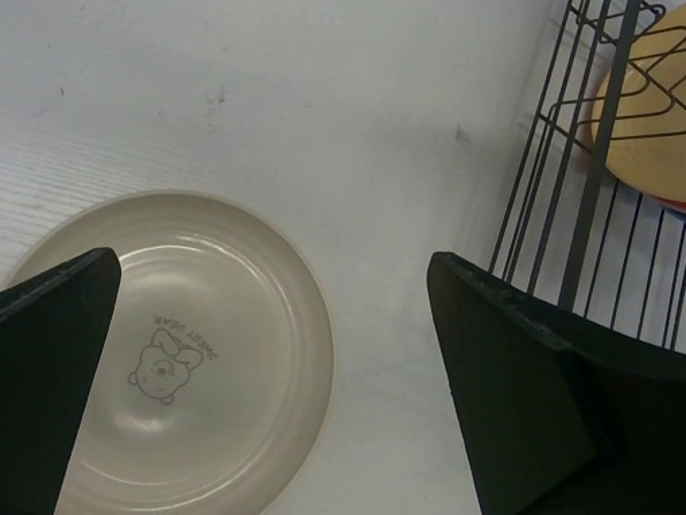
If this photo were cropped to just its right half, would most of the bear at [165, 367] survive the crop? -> No
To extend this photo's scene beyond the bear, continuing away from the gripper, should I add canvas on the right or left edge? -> Left
